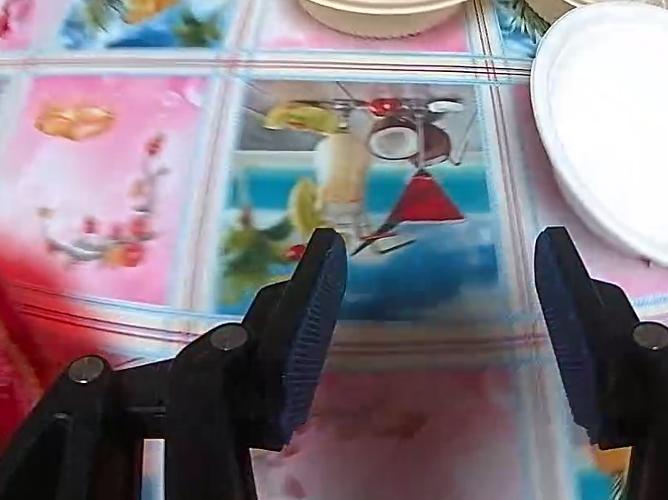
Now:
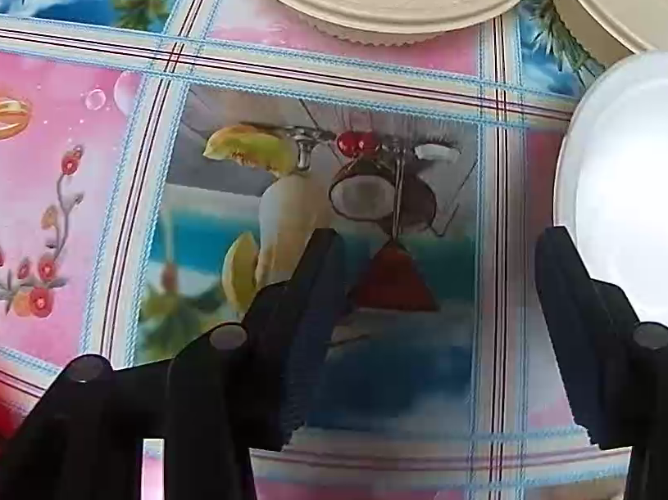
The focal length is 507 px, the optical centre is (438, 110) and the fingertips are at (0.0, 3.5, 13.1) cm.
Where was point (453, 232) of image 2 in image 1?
[467, 161]
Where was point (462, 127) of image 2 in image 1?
[463, 87]
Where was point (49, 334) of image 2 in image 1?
[141, 279]
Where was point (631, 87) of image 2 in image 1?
[579, 31]
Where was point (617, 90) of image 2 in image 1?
[566, 34]
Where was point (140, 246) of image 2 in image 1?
[219, 199]
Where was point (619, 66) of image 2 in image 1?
[565, 16]
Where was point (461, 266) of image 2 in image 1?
[477, 185]
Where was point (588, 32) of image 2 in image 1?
[551, 9]
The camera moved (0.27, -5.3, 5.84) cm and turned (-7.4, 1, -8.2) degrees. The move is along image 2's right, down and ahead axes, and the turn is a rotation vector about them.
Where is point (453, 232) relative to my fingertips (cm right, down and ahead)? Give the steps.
Same point in image 1: (467, 161)
Lens distortion: small
Without the rotation = (467, 161) rotated by (7.4, -1, 8.2) degrees = (455, 99)
Shift in y = 99 - 232 = -133 px
Pixels from centre = 99 - 110 = -11 px
Depth = (focal length * move down - pixels from centre * move ahead) / shift = (507 * (-5.3) - (-11) * 5.84) / (-133) = (-2687.1 - (-64.24)) / (-133) = -2622.86 / (-133) = 19.7 cm
Right of the camera = (x - centre x) * depth / focal length = (453 - 438) * 19.7 / 507 = 0.6 cm
Down from the camera = (y - centre y) * depth / focal length = (232 - 110) * 19.7 / 507 = 4.7 cm
Offset = (right, down, depth) - fingertips = (0.6, 4.7, 19.7) - (0.0, 3.5, 13.1) = (0.6, 1.2, 6.6) cm
Between the fingers? no
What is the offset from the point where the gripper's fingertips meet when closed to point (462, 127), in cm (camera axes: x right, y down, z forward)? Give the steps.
Same point in image 1: (463, 87)
Lens distortion: small
Without the rotation = (463, 87) rotated by (7.4, -1, 8.2) degrees = (462, 24)
Shift in y = 24 - 127 = -103 px
Pixels from centre = 24 - 110 = -86 px
Depth = (focal length * move down - pixels from centre * move ahead) / shift = (507 * (-5.3) - (-86) * 5.84) / (-103) = (-2687.1 - (-502.24)) / (-103) = -2184.86 / (-103) = 21.2 cm
Right of the camera = (x - centre x) * depth / focal length = (462 - 438) * 21.2 / 507 = 1.0 cm
Down from the camera = (y - centre y) * depth / focal length = (127 - 110) * 21.2 / 507 = 0.7 cm
Offset = (right, down, depth) - fingertips = (1.0, 0.7, 21.2) - (0.0, 3.5, 13.1) = (1.0, -2.8, 8.1) cm
Between the fingers? no
